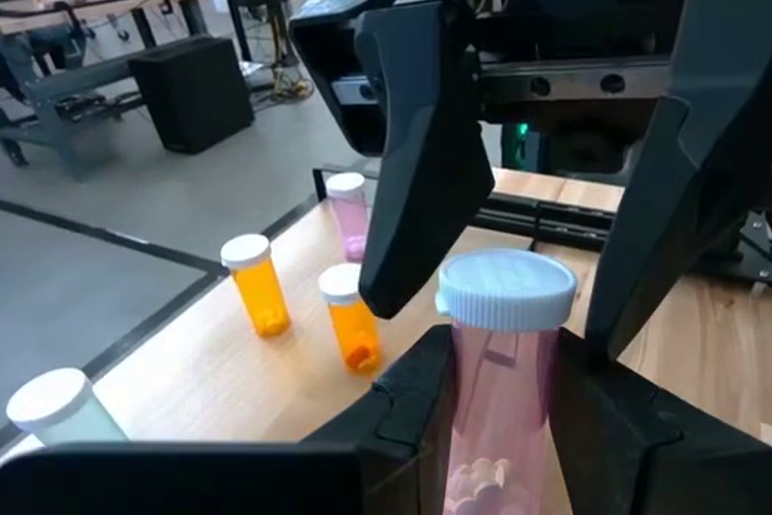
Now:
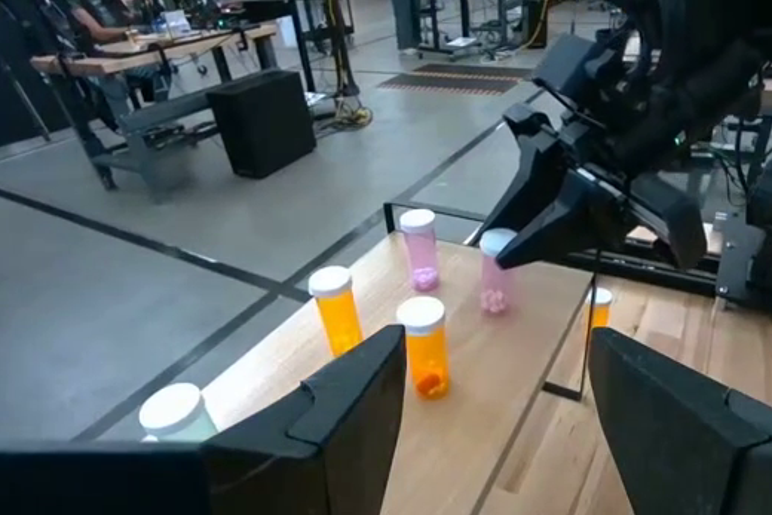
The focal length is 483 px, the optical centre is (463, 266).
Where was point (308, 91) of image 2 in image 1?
[243, 60]
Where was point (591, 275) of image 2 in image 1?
[530, 241]
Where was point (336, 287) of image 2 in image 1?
[252, 256]
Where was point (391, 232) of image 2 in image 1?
[322, 200]
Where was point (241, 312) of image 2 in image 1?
[177, 295]
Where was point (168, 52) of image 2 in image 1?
[79, 12]
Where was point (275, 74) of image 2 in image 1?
[205, 41]
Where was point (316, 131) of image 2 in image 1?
[254, 103]
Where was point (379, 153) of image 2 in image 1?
[322, 127]
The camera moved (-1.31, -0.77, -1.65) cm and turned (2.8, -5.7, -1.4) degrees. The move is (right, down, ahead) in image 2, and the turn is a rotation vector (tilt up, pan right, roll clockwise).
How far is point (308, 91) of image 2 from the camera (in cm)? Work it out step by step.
Match in image 1: (243, 60)
Lens distortion: small
Without the rotation = (243, 60) rotated by (-2.8, 5.7, 1.4) degrees = (307, 90)
Shift in x = 307 - 308 = -1 px, too small to triangulate
Estimated depth ~ 408.2 cm
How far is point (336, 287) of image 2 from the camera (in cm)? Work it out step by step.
Match in image 1: (252, 256)
Lens distortion: small
Without the rotation = (252, 256) rotated by (-2.8, 5.7, 1.4) degrees = (307, 275)
Shift in x = 307 - 336 = -29 px
Pixels from centre = 307 - 463 = -156 px
Depth = (focal length * move right - pixels from centre * move ahead) / shift = (483 * (-1.31) - (-156) * (-1.65)) / (-29) = (-632.73 - 257.4) / (-29) = -890.13 / (-29) = 30.7 cm
